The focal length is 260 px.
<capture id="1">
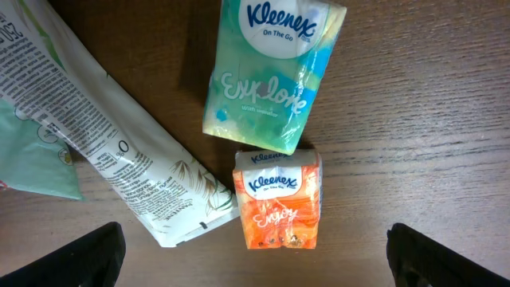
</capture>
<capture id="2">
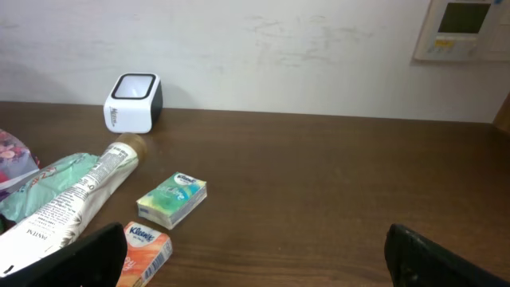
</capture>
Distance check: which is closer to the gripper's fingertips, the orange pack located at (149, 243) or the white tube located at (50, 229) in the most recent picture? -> the orange pack
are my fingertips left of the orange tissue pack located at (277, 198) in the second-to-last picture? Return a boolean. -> true
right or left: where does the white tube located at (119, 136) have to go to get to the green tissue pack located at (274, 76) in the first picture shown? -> right
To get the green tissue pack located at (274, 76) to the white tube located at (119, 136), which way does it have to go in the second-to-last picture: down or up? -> down
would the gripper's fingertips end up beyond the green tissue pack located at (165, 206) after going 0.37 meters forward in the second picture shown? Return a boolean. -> true
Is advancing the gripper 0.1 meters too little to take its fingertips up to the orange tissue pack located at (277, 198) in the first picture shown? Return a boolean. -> false
